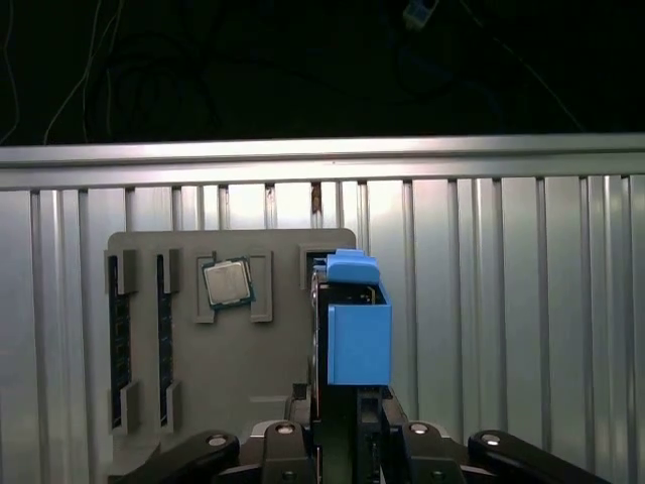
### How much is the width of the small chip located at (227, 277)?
About 3.6 centimetres

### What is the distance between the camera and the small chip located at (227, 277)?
About 32.2 centimetres

